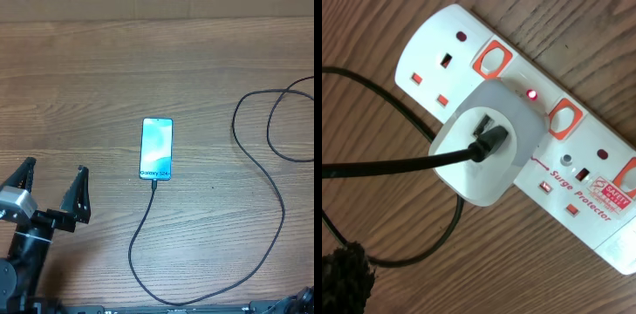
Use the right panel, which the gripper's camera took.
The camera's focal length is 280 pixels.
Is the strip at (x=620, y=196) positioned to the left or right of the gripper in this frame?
Right
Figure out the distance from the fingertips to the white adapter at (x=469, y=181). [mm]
Around 68mm
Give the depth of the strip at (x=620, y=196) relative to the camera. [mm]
Around 169mm
